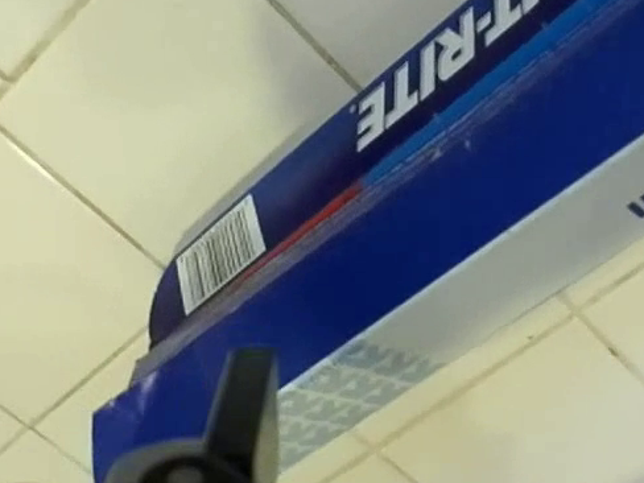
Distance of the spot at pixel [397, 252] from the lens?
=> roughly 25.0 centimeters
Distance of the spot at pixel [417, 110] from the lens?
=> roughly 29.3 centimeters
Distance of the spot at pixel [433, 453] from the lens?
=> roughly 43.5 centimeters
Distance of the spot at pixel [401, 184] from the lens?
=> roughly 25.3 centimeters
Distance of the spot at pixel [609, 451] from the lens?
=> roughly 42.5 centimeters
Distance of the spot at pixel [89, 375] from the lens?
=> roughly 43.1 centimeters
